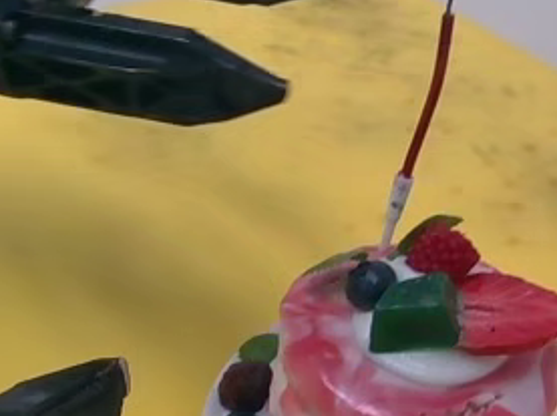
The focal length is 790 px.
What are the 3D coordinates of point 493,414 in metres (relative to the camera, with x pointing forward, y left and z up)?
(0.199, -0.056, -0.054)

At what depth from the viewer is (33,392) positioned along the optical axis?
83 millimetres

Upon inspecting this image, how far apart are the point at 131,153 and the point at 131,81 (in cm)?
18.8

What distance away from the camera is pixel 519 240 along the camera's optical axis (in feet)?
1.186

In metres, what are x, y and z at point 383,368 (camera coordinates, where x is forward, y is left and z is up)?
(0.203, -0.028, -0.042)

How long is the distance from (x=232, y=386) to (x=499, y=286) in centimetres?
9.8

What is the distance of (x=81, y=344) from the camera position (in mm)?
299

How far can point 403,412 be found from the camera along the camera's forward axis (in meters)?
0.198

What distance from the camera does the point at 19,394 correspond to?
8.2cm

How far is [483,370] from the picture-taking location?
0.199 metres

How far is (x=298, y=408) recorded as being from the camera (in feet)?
0.730

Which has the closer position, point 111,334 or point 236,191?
point 111,334

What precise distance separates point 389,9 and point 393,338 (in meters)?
0.389

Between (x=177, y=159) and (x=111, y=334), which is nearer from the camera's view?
(x=111, y=334)

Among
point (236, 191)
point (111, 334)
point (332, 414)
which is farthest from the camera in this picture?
point (236, 191)

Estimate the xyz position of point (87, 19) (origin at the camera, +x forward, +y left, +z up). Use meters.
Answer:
(0.223, 0.051, 0.050)

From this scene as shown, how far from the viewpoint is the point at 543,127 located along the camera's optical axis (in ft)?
1.453

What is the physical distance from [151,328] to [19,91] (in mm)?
112

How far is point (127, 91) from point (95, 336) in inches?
4.64

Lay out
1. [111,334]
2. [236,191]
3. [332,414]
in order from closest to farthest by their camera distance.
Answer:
[332,414] → [111,334] → [236,191]

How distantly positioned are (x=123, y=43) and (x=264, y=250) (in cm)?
14.6

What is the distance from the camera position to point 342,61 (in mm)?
490

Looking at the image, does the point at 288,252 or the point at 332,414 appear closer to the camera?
the point at 332,414
